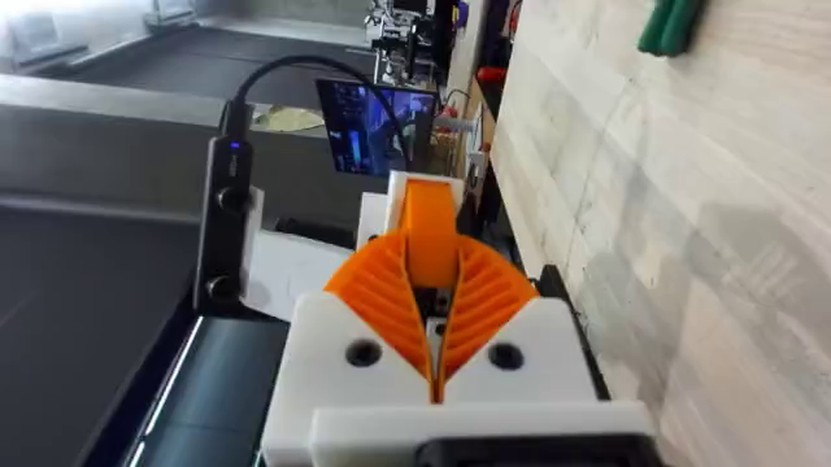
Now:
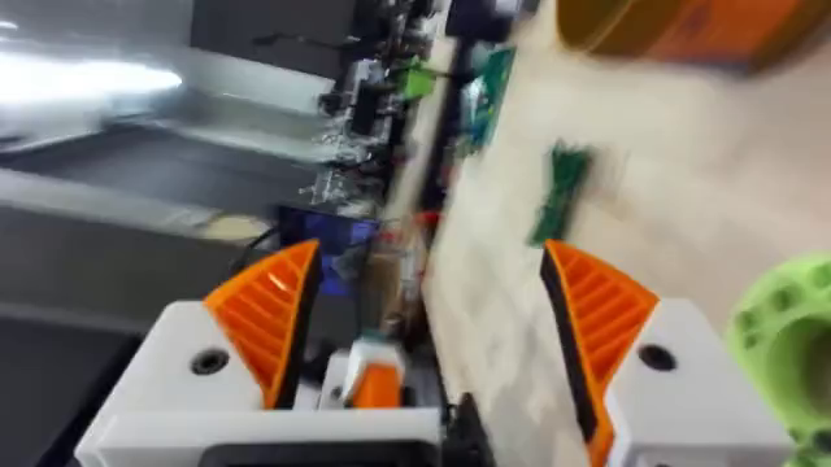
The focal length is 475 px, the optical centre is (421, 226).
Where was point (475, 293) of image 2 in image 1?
[556, 145]
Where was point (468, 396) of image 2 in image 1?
[551, 268]
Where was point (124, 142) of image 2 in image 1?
[174, 44]
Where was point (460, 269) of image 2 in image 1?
[533, 121]
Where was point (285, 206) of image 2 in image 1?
[326, 80]
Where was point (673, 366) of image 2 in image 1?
on the gripper
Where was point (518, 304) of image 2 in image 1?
[620, 143]
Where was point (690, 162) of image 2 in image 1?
out of view
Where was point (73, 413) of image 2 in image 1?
[171, 302]
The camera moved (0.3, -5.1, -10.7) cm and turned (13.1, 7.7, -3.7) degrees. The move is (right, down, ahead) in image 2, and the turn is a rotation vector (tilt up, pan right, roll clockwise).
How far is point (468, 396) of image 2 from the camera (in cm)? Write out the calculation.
Match in image 1: (551, 268)
Lens distortion: small
Corrected for the turn = (551, 268) rotated by (-13.1, -7.7, 3.7) degrees = (482, 386)
Disparity in x = 482 − 468 = 14 px
Pixels from centre = 482 − 421 = 61 px
Depth = (focal length × move right − pixels from centre × move ahead) ÷ disparity = (475 × 0.3 − 61 × (-10.7)) ÷ 14 = (142.5 − (-652.7)) ÷ 14 = 795.2 ÷ 14 = 56.8 cm
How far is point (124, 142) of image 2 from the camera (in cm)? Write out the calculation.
Match in image 1: (174, 44)
Lens distortion: small
Corrected for the turn = (174, 44) rotated by (-13.1, -7.7, 3.7) degrees = (115, 134)
Disparity in x = 115 − 124 = -9 px, too small to triangulate
Depth by eye ≈ 403.4 cm
